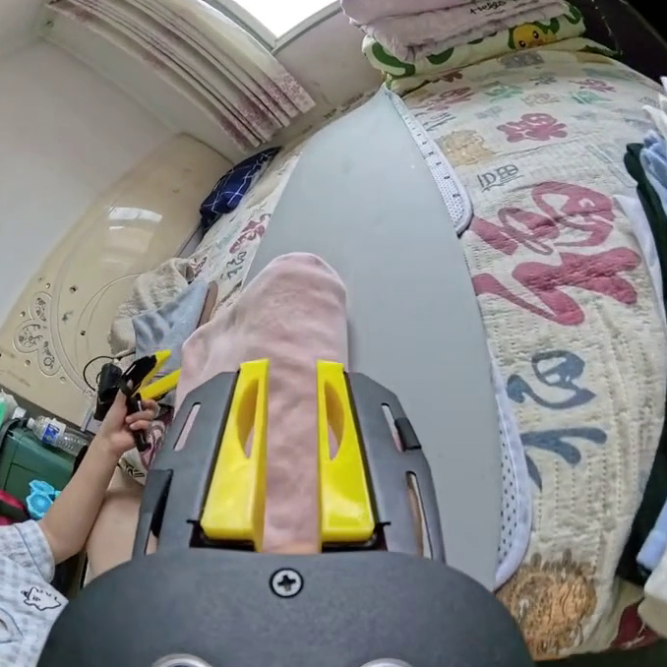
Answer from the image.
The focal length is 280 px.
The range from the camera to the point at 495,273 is thirteen inches.
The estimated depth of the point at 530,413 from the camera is eight inches.
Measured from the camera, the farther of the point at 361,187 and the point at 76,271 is the point at 76,271.
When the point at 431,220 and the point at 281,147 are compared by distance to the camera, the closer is the point at 431,220.
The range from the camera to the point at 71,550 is eleven inches.
